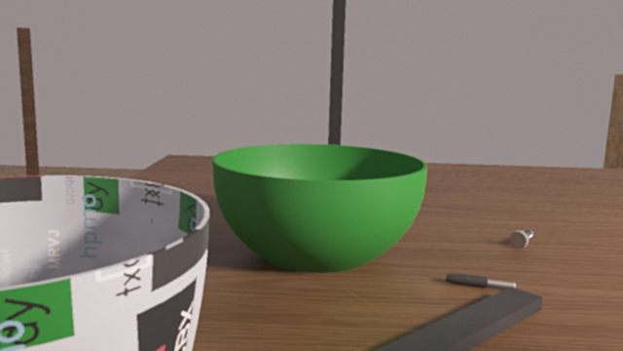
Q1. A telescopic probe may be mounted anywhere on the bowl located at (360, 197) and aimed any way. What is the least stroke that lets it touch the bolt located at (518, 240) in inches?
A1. 3.6 inches

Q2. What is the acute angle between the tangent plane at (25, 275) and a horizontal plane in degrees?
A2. 79 deg

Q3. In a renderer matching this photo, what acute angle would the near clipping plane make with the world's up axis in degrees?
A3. 11 deg

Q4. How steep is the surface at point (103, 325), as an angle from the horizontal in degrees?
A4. 84 deg

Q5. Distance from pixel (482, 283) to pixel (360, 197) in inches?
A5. 4.0 inches

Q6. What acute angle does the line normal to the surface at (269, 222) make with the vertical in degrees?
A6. 74 deg

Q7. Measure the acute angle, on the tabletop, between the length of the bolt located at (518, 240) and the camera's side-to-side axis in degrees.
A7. 50 deg

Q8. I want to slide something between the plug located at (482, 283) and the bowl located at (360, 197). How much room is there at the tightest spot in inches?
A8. 1.6 inches

